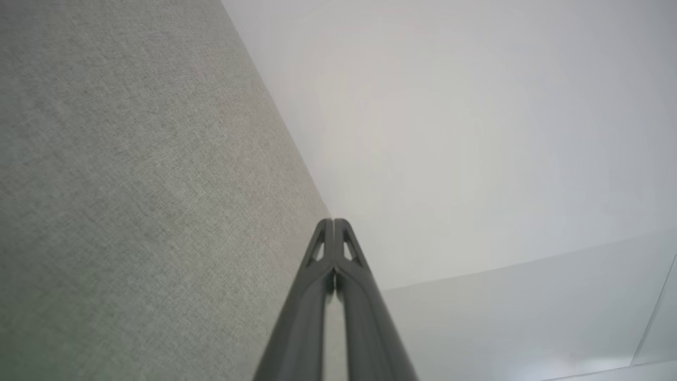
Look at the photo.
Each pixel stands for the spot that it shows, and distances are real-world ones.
The Euclidean distance from point (129, 213) to point (156, 330) measures 6.5 cm.
By my estimate, point (129, 213) is 13.7 cm from the camera.
Measured from the camera, the closer of point (94, 344) and point (156, 330) is point (94, 344).
The estimated depth of point (89, 242) from the camera is 11.8 cm.
Going straight from point (89, 242) to point (94, 344) covers 4.6 cm.
